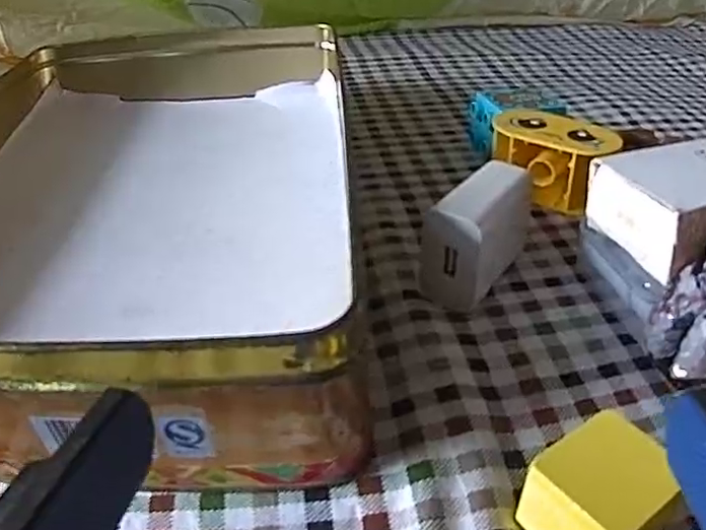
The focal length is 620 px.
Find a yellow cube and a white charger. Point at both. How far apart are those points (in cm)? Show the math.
Yellow cube: pixel (598, 499), depth ≈ 11.8 cm
White charger: pixel (477, 245), depth ≈ 19.6 cm
Offset across the image ≈ 5.4 cm
Depth offset = 19.6 − 11.8 = 7.8 cm
Total distance = √(offset across the image² + depth offset²) = √(5.4² + 7.8²) = 9.5 cm
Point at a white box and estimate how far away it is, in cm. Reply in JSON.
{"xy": [690, 199], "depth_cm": 17.8}
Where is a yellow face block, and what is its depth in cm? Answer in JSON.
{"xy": [553, 148], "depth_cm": 27.0}
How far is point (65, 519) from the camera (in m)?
0.07
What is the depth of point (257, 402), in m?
0.13
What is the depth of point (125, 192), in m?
0.27
